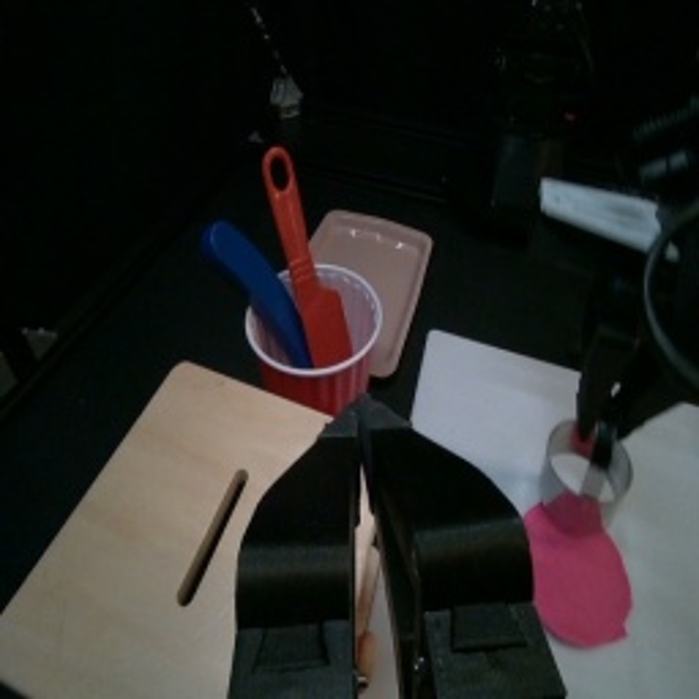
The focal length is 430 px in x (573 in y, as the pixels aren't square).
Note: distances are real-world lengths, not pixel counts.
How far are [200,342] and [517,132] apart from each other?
47.0cm

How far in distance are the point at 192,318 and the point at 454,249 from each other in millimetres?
347

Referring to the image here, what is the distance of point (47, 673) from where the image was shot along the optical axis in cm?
16.4

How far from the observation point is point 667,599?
316mm

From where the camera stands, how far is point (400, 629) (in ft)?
0.33

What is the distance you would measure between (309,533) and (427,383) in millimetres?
366

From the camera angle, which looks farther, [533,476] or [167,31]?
[167,31]

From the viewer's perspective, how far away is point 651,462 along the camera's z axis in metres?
0.39

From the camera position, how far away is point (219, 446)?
0.23 metres

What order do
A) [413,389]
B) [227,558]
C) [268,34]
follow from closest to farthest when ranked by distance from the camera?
[227,558] → [413,389] → [268,34]

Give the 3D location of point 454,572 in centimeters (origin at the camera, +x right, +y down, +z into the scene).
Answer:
(1.7, 2.7, 7.1)

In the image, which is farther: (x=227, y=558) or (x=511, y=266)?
(x=511, y=266)

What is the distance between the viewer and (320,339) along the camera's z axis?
0.34 metres

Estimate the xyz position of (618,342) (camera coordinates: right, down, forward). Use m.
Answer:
(0.151, -0.005, 0.240)

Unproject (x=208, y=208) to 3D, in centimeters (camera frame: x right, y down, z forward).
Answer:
(-21.9, -16.7, 64.8)

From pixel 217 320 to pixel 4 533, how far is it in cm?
24.9

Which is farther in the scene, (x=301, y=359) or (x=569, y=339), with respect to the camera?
(x=569, y=339)

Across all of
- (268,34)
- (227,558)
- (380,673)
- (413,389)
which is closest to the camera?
(227,558)

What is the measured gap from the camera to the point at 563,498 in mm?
331

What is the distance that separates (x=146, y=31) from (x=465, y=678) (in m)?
0.62

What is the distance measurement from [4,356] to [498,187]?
62.1 cm

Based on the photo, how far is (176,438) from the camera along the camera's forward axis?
229mm

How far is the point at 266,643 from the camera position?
69mm
